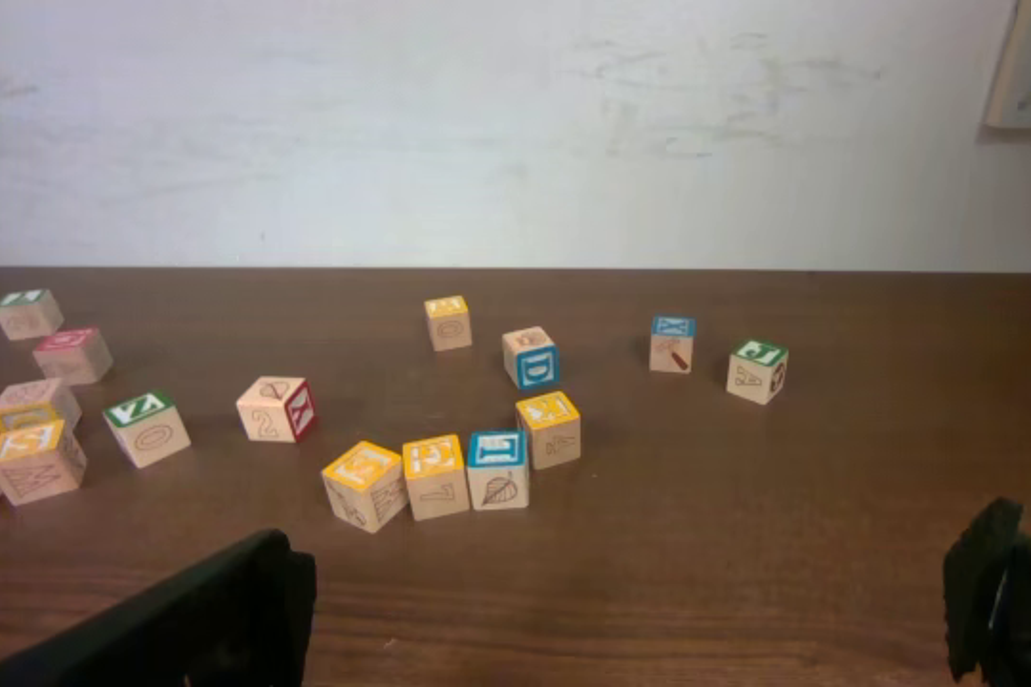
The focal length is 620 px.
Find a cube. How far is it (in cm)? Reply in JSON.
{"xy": [548, 416], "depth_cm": 36.1}
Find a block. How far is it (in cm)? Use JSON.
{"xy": [365, 487], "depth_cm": 31.0}
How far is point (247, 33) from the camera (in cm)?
52.7
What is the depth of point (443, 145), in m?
0.572
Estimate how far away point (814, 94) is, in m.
0.540
